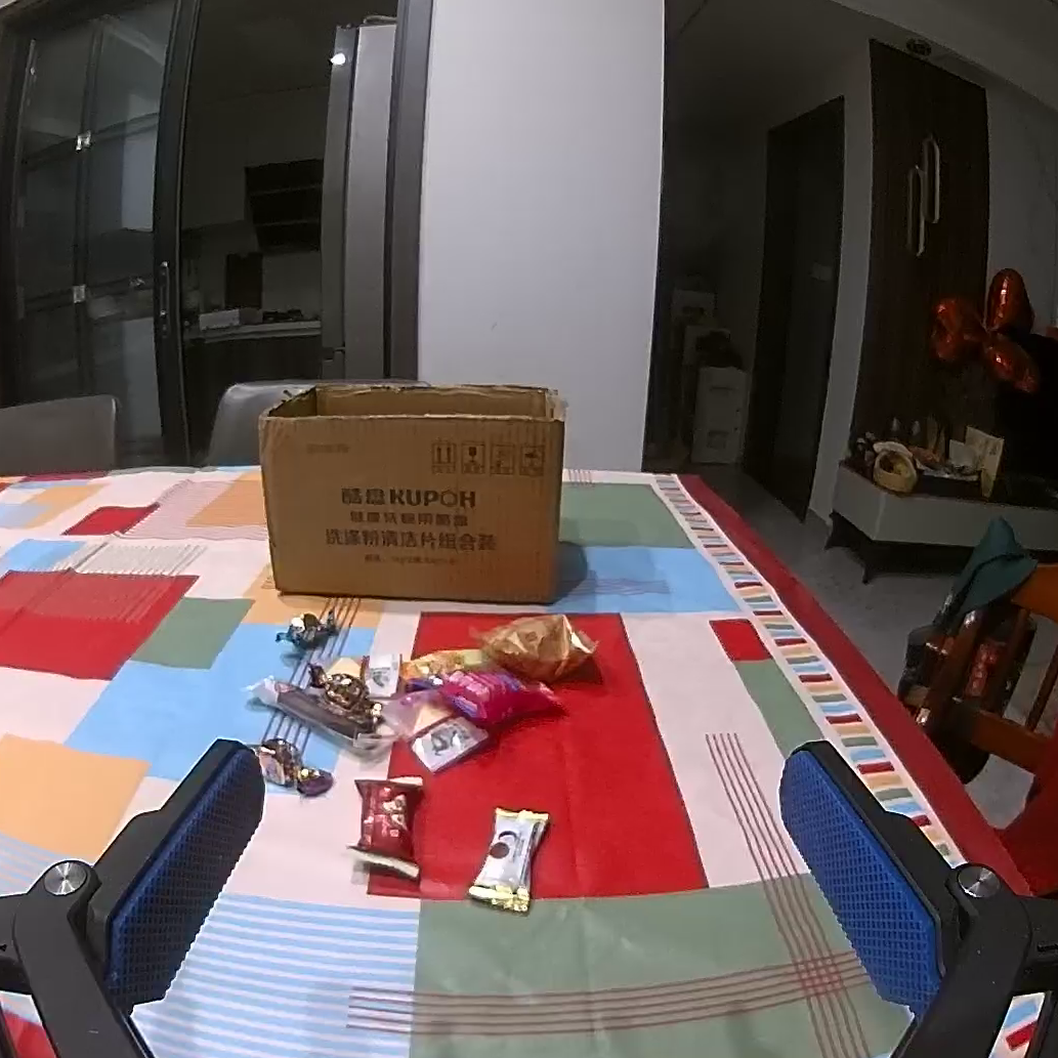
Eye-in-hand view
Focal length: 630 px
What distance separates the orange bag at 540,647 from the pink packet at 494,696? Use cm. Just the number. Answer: 5.5
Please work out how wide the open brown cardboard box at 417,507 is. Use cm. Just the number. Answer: 23.2
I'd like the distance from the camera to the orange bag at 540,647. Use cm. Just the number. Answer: 39.1
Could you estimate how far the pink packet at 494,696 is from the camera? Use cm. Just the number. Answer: 34.8
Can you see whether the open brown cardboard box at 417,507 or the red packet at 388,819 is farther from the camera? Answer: open brown cardboard box
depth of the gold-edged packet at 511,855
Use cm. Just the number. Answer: 26.4
